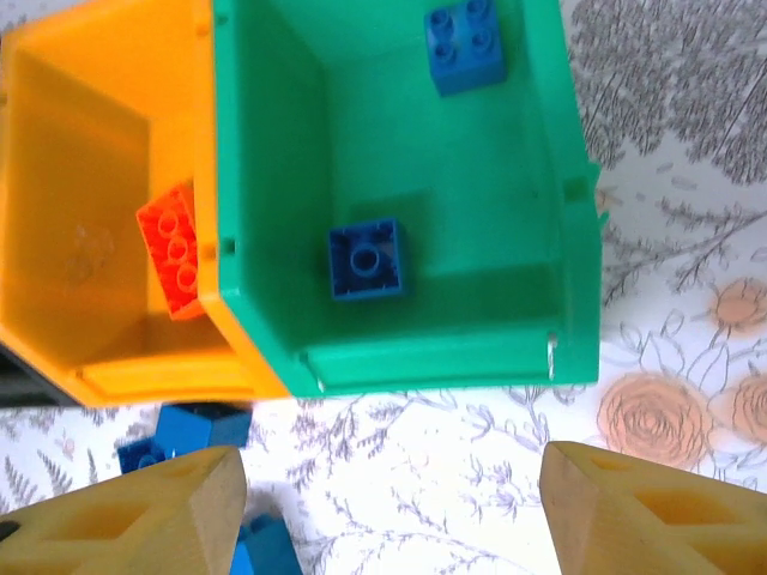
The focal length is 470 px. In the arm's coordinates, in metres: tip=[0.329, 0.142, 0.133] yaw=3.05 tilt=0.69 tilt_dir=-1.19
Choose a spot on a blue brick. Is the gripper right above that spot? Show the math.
Blue brick: pixel (189, 428)
Spot straight below the gripper: (485, 408)
Error right in the image ≈ -0.132 m
Error up in the image ≈ -0.008 m
Image right, in the arm's axes = (cos(yaw), sin(yaw)) = (cos(3.05), sin(3.05)) = (-0.996, 0.091)
Image up, in the arm's axes = (-sin(yaw), cos(yaw)) = (-0.091, -0.996)
Move = error right × image right + error up × image up = -0.132 × (-0.996, 0.091) + (-0.008) × (-0.091, -0.996) = (0.132, -0.004) m
Target = tip + move = (0.329, 0.142) + (0.132, -0.004) = (0.461, 0.138) m
Length of the move = √(0.132² + (-0.004)²) = 0.132 m
Lined up (within 0.02 m)? 0.132 ≥ 0.02, so no
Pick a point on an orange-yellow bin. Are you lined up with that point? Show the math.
Orange-yellow bin: pixel (108, 119)
Spot straight below the gripper: (485, 408)
Error right in the image ≈ -0.192 m
Error up in the image ≈ 0.155 m
Image right, in the arm's axes = (cos(yaw), sin(yaw)) = (cos(3.05), sin(3.05)) = (-0.996, 0.091)
Image up, in the arm's axes = (-sin(yaw), cos(yaw)) = (-0.091, -0.996)
Move = error right × image right + error up × image up = -0.192 × (-0.996, 0.091) + 0.155 × (-0.091, -0.996) = (0.177, -0.172) m
Target = tip + move = (0.329, 0.142) + (0.177, -0.172) = (0.506, -0.030) m
Length of the move = √(0.177² + (-0.172)²) = 0.247 m
Lined up (within 0.02 m)? 0.247 ≥ 0.02, so no
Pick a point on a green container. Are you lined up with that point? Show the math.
Green container: pixel (339, 134)
Spot straight below the gripper: (485, 408)
Error right in the image ≈ -0.066 m
Error up in the image ≈ 0.136 m
Image right, in the arm's axes = (cos(yaw), sin(yaw)) = (cos(3.05), sin(3.05)) = (-0.996, 0.091)
Image up, in the arm's axes = (-sin(yaw), cos(yaw)) = (-0.091, -0.996)
Move = error right × image right + error up × image up = -0.066 × (-0.996, 0.091) + 0.136 × (-0.091, -0.996) = (0.053, -0.141) m
Target = tip + move = (0.329, 0.142) + (0.053, -0.141) = (0.382, 0.001) m
Length of the move = √(0.053² + (-0.141)²) = 0.151 m
Lined up (within 0.02 m)? 0.151 ≥ 0.02, so no
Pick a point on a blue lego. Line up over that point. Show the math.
Blue lego: pixel (467, 60)
Spot straight below the gripper: (485, 408)
Error right in the image ≈ 0.003 m
Error up in the image ≈ 0.149 m
Image right, in the arm's axes = (cos(yaw), sin(yaw)) = (cos(3.05), sin(3.05)) = (-0.996, 0.091)
Image up, in the arm's axes = (-sin(yaw), cos(yaw)) = (-0.091, -0.996)
Move = error right × image right + error up × image up = 0.003 × (-0.996, 0.091) + 0.149 × (-0.091, -0.996) = (-0.017, -0.148) m
Target = tip + move = (0.329, 0.142) + (-0.017, -0.148) = (0.312, -0.006) m
Length of the move = √((-0.017)² + (-0.148)²) = 0.149 m
Lined up to begin with (within 0.02 m)? 0.149 ≥ 0.02, so no
